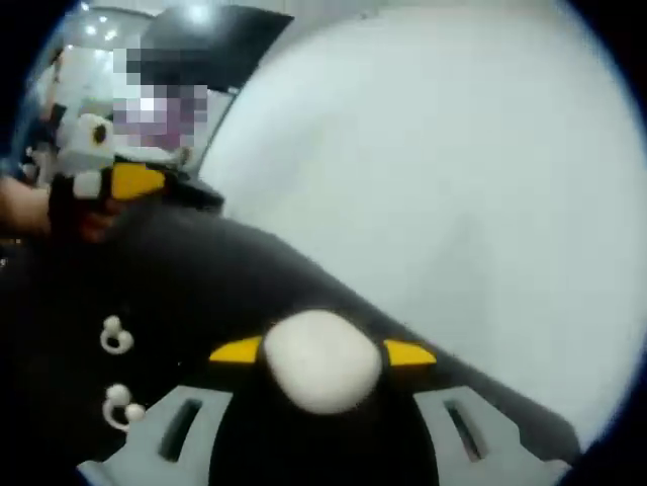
**Which of the two, the spot at (303, 130) or the spot at (444, 188), is further from the camera?**
the spot at (303, 130)

**Give me the range from the camera to the spot at (164, 111).**
47.2 centimetres

**Compare the depth of the spot at (376, 133) and the spot at (448, 113). Which is farther?**
the spot at (376, 133)

